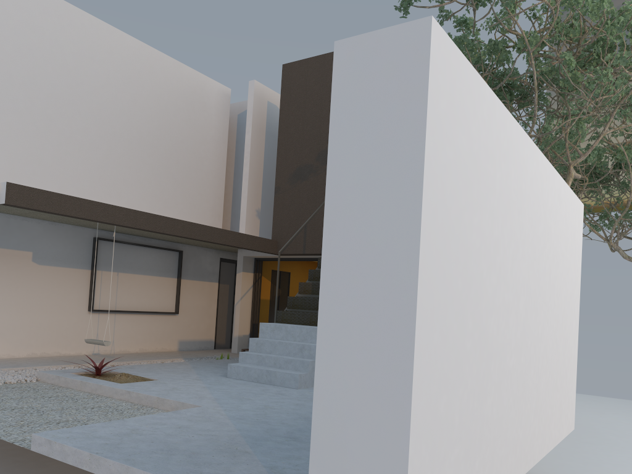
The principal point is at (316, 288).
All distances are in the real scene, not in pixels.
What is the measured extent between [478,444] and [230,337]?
988cm

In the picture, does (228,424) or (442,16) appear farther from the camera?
(442,16)

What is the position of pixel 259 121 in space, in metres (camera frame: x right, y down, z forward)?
(-1.22, -3.59, 11.74)

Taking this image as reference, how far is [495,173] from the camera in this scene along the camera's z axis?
310 cm

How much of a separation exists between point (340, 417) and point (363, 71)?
61.3 inches

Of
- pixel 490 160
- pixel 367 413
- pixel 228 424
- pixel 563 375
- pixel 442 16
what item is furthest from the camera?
pixel 442 16

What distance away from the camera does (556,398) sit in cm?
482

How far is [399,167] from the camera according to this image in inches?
91.8

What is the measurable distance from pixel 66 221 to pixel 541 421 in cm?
758

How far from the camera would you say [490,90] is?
2.98 metres

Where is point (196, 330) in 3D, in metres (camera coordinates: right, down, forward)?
(-2.52, 0.89, 11.51)

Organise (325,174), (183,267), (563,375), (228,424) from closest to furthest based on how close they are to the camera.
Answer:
(228,424) → (563,375) → (325,174) → (183,267)

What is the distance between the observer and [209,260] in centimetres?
1176

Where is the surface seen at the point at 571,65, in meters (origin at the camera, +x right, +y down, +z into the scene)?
(2.95, -2.57, 6.29)

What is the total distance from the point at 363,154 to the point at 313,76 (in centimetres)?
860

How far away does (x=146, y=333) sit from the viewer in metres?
10.4

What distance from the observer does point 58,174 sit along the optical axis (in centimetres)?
889

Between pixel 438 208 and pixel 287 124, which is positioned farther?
pixel 287 124

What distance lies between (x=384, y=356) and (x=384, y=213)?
2.01 ft

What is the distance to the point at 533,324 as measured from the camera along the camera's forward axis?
4.00m

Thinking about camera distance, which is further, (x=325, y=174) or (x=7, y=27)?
(x=325, y=174)

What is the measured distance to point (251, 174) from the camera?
38.0 ft

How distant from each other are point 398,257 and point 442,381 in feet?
2.11
